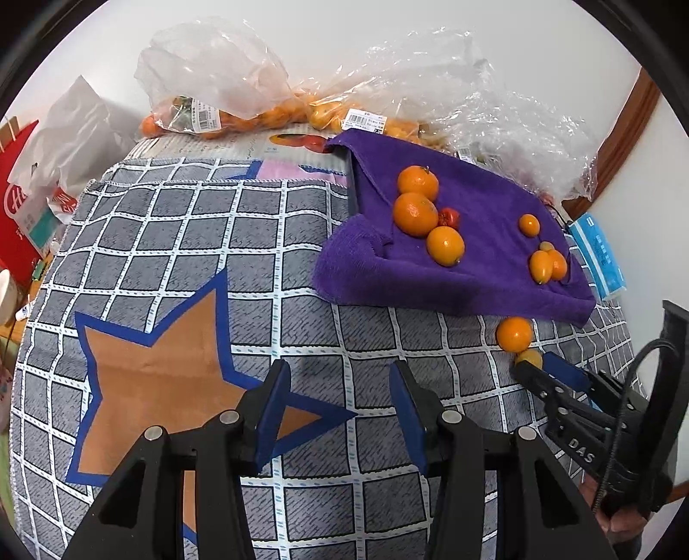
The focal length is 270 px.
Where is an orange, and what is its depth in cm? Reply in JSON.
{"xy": [414, 214], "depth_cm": 20.8}
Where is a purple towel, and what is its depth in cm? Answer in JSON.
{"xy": [369, 263], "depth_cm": 16.0}
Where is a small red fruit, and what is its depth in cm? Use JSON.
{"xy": [448, 216], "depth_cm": 23.3}
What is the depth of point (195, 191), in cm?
20.6
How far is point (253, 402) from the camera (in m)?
0.083
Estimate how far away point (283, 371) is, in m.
0.104
